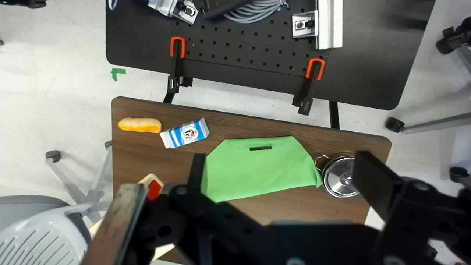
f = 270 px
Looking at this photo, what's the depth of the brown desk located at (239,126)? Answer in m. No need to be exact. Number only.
0.61

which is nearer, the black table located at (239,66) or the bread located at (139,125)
black table

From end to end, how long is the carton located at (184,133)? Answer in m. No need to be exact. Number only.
0.11

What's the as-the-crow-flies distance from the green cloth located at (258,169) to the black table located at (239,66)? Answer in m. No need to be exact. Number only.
0.24

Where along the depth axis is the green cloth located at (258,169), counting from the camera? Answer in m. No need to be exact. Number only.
0.63

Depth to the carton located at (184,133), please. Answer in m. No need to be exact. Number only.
0.60

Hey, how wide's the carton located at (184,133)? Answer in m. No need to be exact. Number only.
0.05

